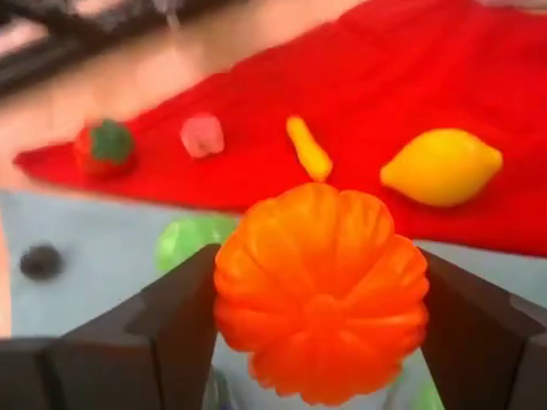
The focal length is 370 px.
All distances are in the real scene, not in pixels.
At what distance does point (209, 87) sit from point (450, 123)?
0.213 m

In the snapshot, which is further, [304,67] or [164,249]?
[304,67]

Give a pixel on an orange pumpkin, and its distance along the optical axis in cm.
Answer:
(318, 289), 8.1 cm

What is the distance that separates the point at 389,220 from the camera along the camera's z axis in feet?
0.284

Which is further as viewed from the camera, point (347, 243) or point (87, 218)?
point (87, 218)

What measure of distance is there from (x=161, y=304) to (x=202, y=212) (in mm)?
192

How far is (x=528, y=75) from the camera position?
26.2cm

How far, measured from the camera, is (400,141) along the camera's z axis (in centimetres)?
25.4

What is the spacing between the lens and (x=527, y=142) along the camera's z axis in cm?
23.0

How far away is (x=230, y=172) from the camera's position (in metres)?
0.275

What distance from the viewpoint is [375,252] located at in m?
0.081

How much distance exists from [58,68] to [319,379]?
487 mm

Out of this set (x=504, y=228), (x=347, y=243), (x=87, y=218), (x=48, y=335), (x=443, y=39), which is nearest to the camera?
(x=347, y=243)

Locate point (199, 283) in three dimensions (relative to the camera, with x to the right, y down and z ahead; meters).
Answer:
(-0.015, 0.016, 0.078)

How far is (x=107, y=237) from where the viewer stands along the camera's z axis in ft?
0.865

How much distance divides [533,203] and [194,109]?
0.267 m

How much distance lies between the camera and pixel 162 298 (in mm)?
71

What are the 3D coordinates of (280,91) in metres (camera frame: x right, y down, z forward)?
(0.006, -0.097, 0.318)
